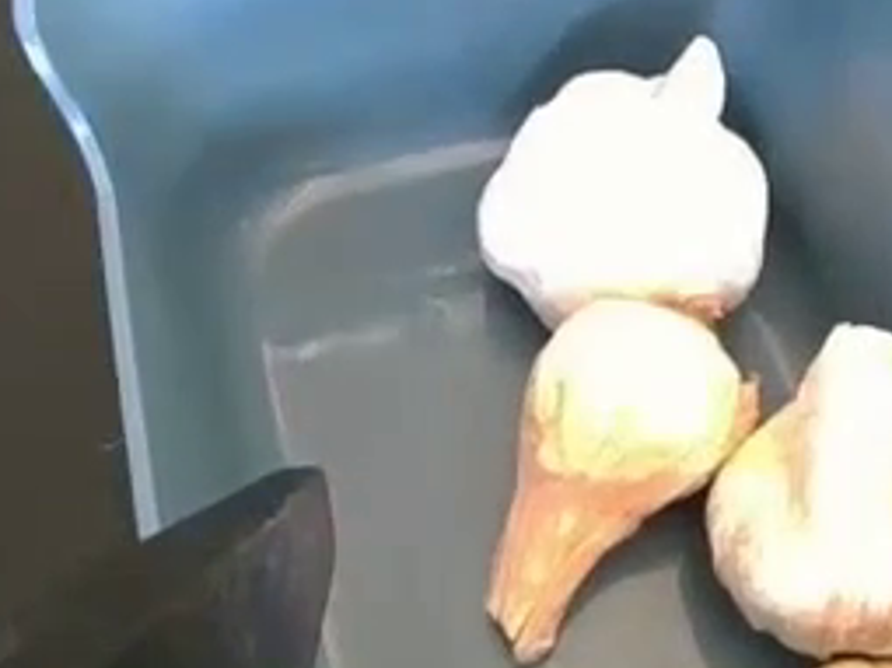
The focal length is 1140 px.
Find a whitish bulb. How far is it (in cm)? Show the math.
Position in the image: (620, 201)
Edges: (480, 249), (757, 163)
Span in the image = √((757 - 480)² + (249 - 163)²) = 290 px
Actual span ≈ 5.8 cm
Depth = focal length · actual span / span in the image = 1140 · 5.8 / 290 = 22.8 cm
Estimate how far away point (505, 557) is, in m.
0.20
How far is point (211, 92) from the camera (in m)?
0.23
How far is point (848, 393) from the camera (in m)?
0.17
